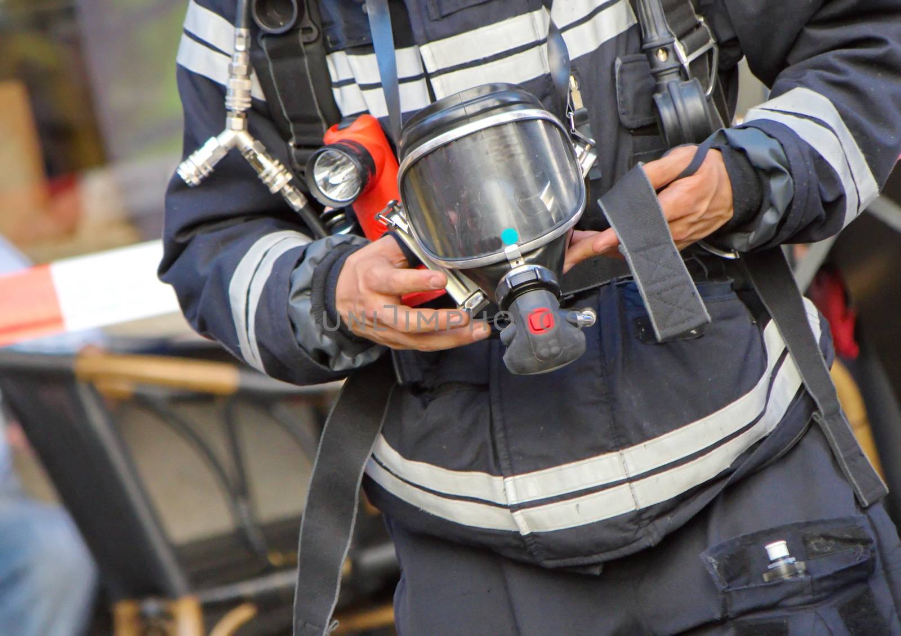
**Question:** the chrome fitting seen at (239, 74), width
In m, please.
**Answer:** 0.02

**Question:** Does the width of the red flashlight seen at (358, 178) exceed 0.034 m?
**Answer:** yep

**Question:** how big is the chrome fitting seen at (239, 74) lengthwise
In m, please.
**Answer:** 0.08

**Question:** How big is the red flashlight seen at (358, 178) along its longest side (m)?
**Answer:** 0.18

**Question:** longest dimension the strap buckle seen at (698, 53)
In m, please.
**Answer:** 0.08

